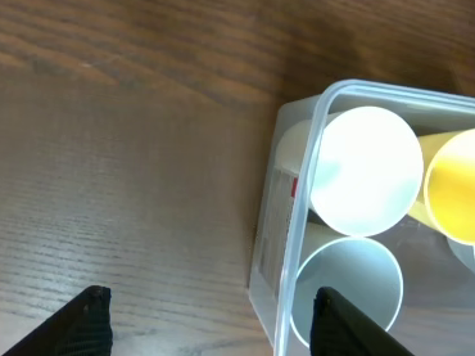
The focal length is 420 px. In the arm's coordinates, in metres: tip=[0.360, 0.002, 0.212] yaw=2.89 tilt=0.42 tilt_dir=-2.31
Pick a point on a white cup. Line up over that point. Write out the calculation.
White cup: at (348, 264)
Where the gripper would land: (142, 180)
Gap right in the image ≈ 0.143 m
Gap up in the image ≈ -0.056 m
Image right, in the arm's axes = (cos(yaw), sin(yaw)) = (cos(2.89), sin(2.89)) = (-0.969, 0.249)
Image up, in the arm's axes = (-sin(yaw), cos(yaw)) = (-0.249, -0.969)
Move = gap right * image right + gap up * image up = 0.143 * (-0.969, 0.249) + (-0.056) * (-0.249, -0.969) = (-0.125, 0.090) m
Target = tip + move = (0.360, 0.002) + (-0.125, 0.090) = (0.235, 0.092) m
Length of the move = sqrt((-0.125)^2 + 0.090^2) = 0.154 m
Lined up to begin with (within 0.02 m)? 0.154 >= 0.02, so no
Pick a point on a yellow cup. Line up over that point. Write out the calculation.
Yellow cup: at (474, 204)
Where the gripper would land: (142, 180)
Gap right in the image ≈ 0.222 m
Gap up in the image ≈ -0.010 m
Image right, in the arm's axes = (cos(yaw), sin(yaw)) = (cos(2.89), sin(2.89)) = (-0.969, 0.249)
Image up, in the arm's axes = (-sin(yaw), cos(yaw)) = (-0.249, -0.969)
Move = gap right * image right + gap up * image up = 0.222 * (-0.969, 0.249) + (-0.010) * (-0.249, -0.969) = (-0.213, 0.065) m
Target = tip + move = (0.360, 0.002) + (-0.213, 0.065) = (0.147, 0.067) m
Length of the move = sqrt((-0.213)^2 + 0.065^2) = 0.223 m
Lined up to begin with (within 0.02 m)? 0.223 >= 0.02, so no
